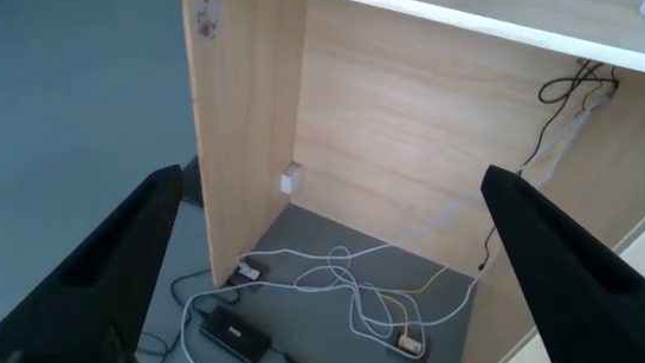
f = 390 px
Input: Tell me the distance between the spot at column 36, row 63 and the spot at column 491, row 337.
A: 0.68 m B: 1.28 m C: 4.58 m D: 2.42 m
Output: D
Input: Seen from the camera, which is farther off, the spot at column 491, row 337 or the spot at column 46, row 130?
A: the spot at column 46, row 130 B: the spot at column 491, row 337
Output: A
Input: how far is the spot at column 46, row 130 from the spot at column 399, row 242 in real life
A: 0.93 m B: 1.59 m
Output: B
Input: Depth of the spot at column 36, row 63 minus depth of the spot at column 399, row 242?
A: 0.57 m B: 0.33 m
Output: A
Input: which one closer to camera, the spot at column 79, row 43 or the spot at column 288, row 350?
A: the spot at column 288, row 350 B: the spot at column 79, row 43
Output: A
